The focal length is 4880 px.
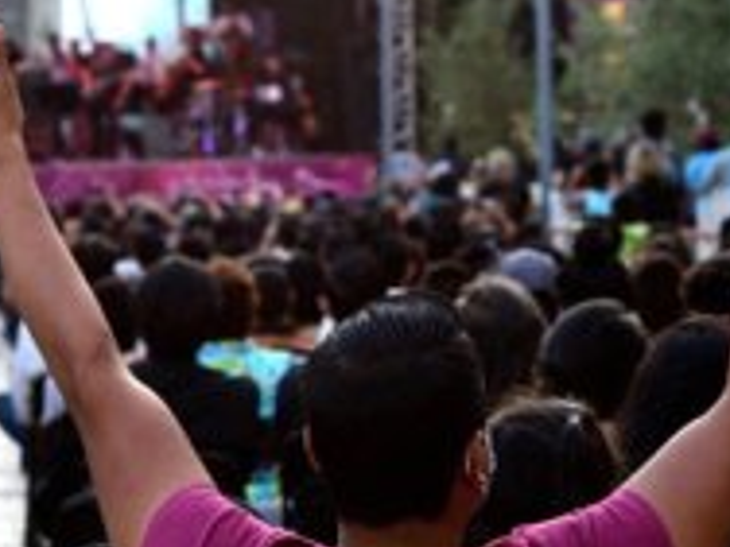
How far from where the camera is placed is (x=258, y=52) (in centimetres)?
5035

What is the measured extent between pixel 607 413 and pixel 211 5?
1607 inches

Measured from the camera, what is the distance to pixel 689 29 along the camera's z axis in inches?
1981

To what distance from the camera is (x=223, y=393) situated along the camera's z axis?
47.7 feet

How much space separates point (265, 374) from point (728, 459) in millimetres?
10129

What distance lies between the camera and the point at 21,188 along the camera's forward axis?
5.97 m

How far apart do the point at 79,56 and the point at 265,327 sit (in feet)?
108

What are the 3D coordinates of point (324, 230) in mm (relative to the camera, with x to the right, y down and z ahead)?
(-232, -243, 27795)

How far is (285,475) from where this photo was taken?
12.3 m

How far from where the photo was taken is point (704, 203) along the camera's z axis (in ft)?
113

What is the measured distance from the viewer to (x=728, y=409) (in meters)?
5.70

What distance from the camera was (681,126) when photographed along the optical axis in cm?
5066

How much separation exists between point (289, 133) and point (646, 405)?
42.1 m

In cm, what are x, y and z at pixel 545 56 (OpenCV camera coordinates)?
(180, -217, 4867)

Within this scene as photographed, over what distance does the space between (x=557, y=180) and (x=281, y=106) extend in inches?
171

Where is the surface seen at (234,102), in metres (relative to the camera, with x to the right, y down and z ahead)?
(-1.35, -1.77, 50.47)

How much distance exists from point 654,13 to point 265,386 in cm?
3551

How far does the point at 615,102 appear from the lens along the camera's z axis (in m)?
51.6

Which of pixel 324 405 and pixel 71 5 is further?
pixel 71 5

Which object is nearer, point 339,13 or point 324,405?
point 324,405
